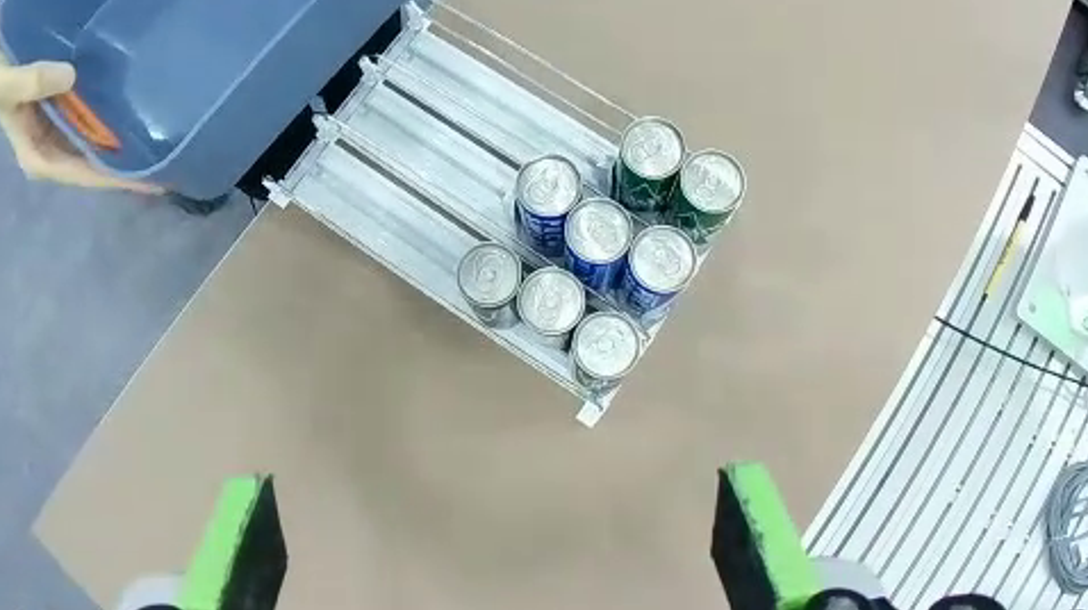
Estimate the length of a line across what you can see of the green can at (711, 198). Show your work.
True size ≈ 5.3 cm
Edge pixels: (681, 171), (732, 216)
Apparent size = √((732 - 681)² + (216 - 171)²) = 68 px
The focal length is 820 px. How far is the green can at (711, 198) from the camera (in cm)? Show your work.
Distance = focal length × true size / apparent size = 820 × 5.3 / 68 = 63.9 cm
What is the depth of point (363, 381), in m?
0.736
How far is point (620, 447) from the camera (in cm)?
70.5
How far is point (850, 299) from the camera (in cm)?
72.3
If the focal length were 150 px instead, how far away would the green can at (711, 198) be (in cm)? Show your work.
Distance = focal length × true size / apparent size = 150 × 5.3 / 68 = 11.7 cm
